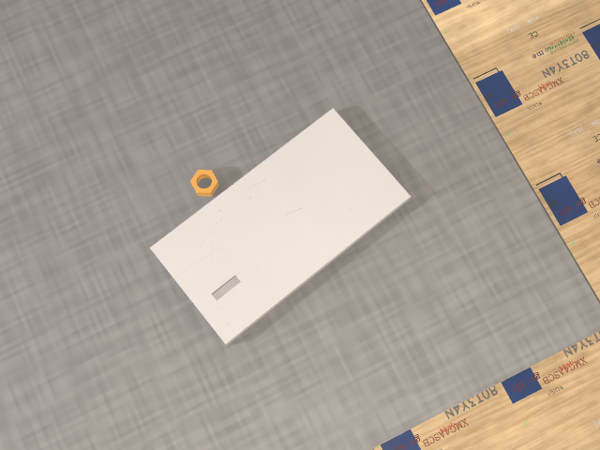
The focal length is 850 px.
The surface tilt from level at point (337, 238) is 0 degrees.
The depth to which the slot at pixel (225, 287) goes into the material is 0.4 centimetres.
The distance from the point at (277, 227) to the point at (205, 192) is 5.4 centimetres.
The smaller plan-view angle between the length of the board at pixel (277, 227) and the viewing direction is 52 degrees.
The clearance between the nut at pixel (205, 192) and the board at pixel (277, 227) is 0.4 centimetres.
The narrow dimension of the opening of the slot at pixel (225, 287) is 0.6 centimetres.
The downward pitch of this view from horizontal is 75 degrees.
